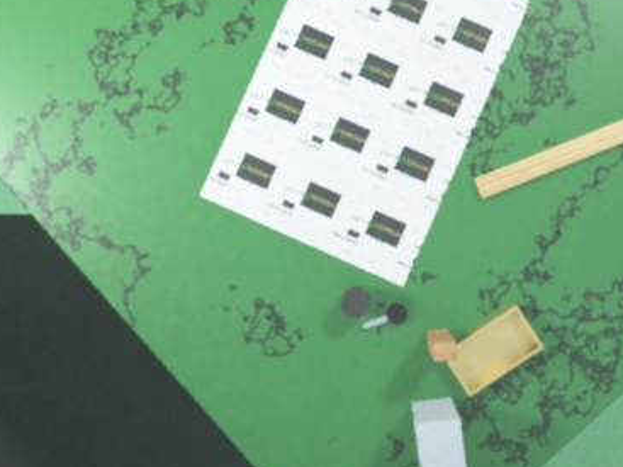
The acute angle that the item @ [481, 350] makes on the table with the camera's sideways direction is 33 deg.
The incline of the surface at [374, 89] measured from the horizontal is 0 deg.
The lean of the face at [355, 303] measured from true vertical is 89 deg.
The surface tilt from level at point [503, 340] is 0 deg.
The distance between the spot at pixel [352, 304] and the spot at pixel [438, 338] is 82 mm.
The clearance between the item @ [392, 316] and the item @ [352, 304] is 9 mm.
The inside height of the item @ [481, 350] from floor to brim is 9 mm.
